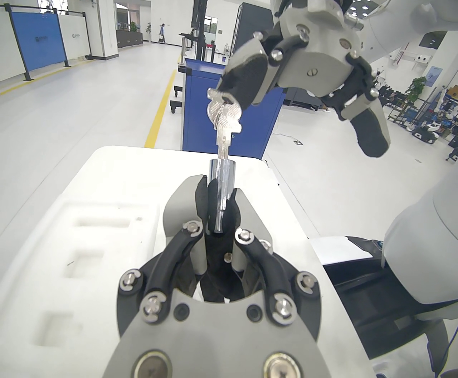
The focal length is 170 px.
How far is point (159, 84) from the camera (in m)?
3.457
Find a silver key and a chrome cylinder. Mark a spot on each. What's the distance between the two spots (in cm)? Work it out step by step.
Silver key: pixel (224, 114), depth: about 13.3 cm
Chrome cylinder: pixel (222, 168), depth: about 11.7 cm
Gap in the image plane: about 4.5 cm
Depth gap = 13.3 - 11.7 = 1.6 cm
Distance = sqrt(gap in the image plane^2 + depth gap^2) = sqrt(4.5^2 + 1.6^2) = 4.8 cm
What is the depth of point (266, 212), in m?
0.471
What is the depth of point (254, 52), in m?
0.116
